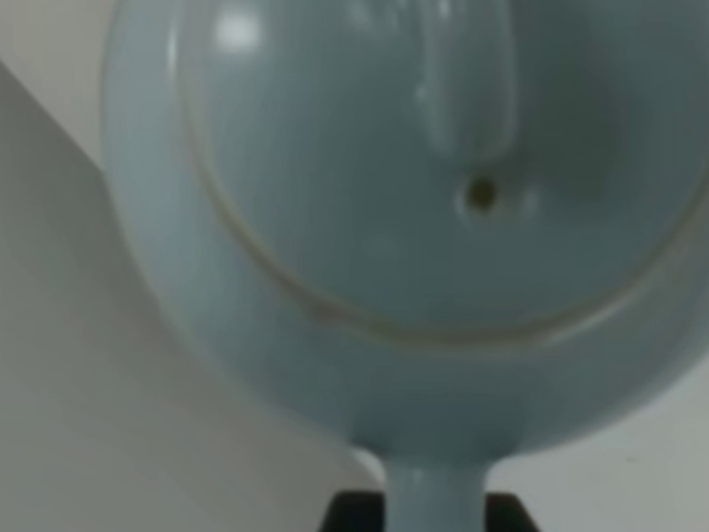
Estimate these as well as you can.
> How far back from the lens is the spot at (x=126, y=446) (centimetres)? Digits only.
39.7
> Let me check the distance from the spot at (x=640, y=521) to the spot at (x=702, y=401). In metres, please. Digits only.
0.060
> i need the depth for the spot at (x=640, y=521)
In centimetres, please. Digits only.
31.3
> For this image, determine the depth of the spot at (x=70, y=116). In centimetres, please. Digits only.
35.2
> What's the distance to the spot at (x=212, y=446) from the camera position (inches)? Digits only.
16.2
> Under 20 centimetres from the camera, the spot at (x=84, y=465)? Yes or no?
No.
